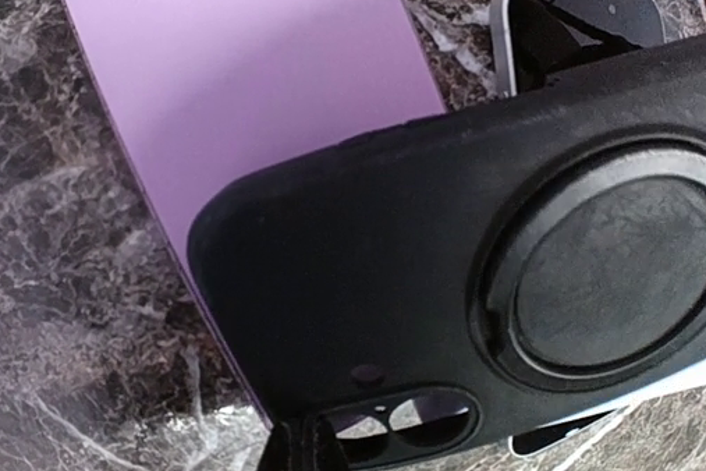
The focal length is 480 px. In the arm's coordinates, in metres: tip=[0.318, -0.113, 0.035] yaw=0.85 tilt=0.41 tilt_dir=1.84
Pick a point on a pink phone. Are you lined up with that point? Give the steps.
Pink phone: pixel (249, 39)
Going straight down, the gripper lands at: (283, 393)
Gap right in the image ≈ -0.007 m
Gap up in the image ≈ 0.084 m
Image right, in the arm's axes = (cos(yaw), sin(yaw)) = (cos(0.85), sin(0.85)) = (0.660, 0.751)
Image up, in the arm's axes = (-sin(yaw), cos(yaw)) = (-0.751, 0.660)
Move = gap right × image right + gap up × image up = -0.007 × (0.660, 0.751) + 0.084 × (-0.751, 0.660) = (-0.068, 0.050) m
Target = tip + move = (0.318, -0.113) + (-0.068, 0.050) = (0.250, -0.063) m
Length of the move = √((-0.068)² + 0.050²) = 0.084 m
Lined up (within 0.02 m)? 0.084 ≥ 0.02, so no
